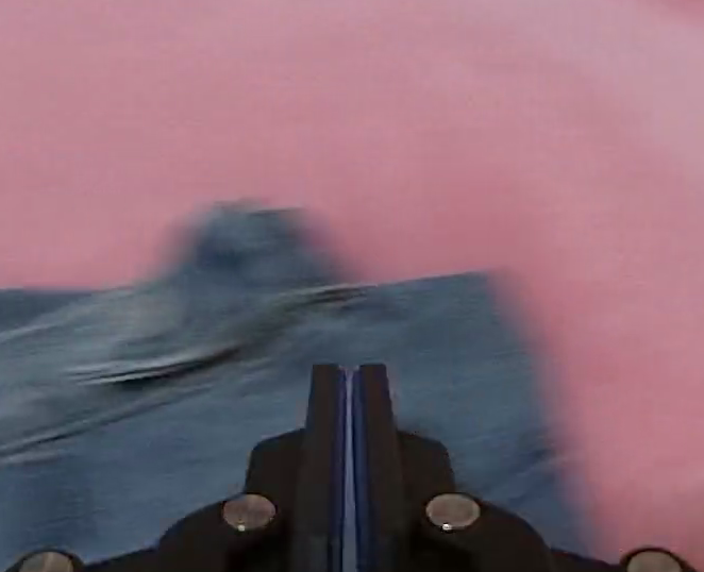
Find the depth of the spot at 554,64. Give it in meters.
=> 0.206 m
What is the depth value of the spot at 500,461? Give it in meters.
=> 0.153 m
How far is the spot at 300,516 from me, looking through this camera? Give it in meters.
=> 0.084 m
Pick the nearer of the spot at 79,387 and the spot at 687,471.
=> The spot at 687,471
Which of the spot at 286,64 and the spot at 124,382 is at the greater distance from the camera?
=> The spot at 286,64
